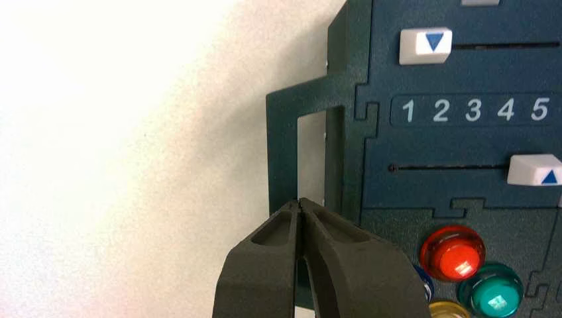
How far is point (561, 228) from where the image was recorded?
0.115m

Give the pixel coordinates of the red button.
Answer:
[452,252]
